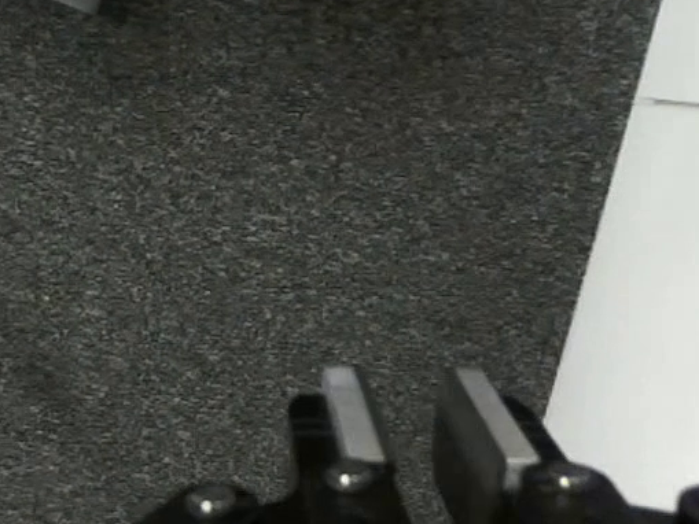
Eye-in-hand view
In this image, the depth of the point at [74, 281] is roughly 1.092 m.
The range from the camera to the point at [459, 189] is 1.120 m.
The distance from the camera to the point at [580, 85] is 1.114 m.
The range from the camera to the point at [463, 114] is 1.104 m.
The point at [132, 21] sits 1.044 m from the camera.
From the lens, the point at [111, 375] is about 1.119 m away.
